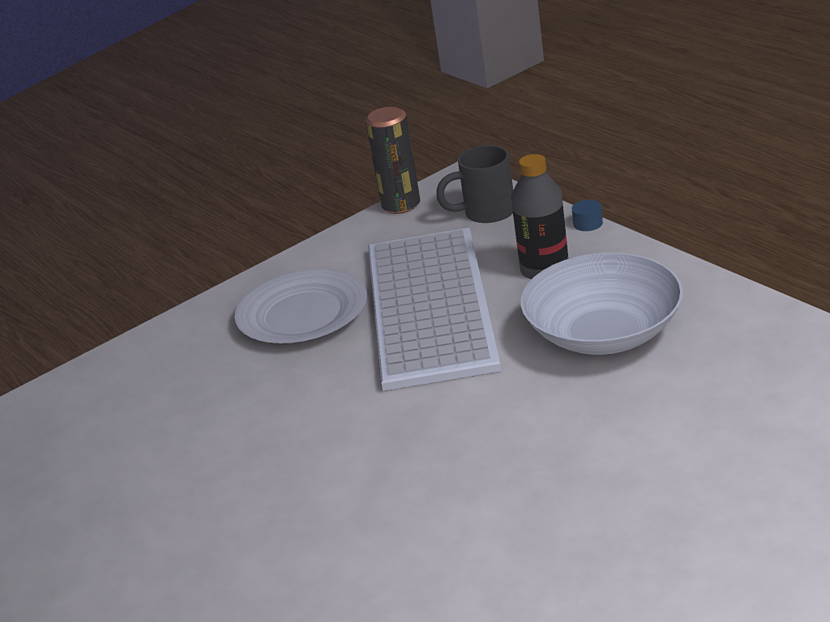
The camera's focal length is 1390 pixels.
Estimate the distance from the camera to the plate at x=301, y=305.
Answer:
1.67 meters
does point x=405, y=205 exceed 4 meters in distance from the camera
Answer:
No
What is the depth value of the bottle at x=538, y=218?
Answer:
1.59 meters
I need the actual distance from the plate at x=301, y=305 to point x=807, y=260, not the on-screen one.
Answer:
1.81 meters
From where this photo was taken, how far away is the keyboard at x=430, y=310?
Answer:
1.60 meters
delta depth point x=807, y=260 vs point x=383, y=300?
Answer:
1.52 meters
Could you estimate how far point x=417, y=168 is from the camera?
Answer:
3.82 meters
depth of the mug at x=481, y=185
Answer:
1.74 meters
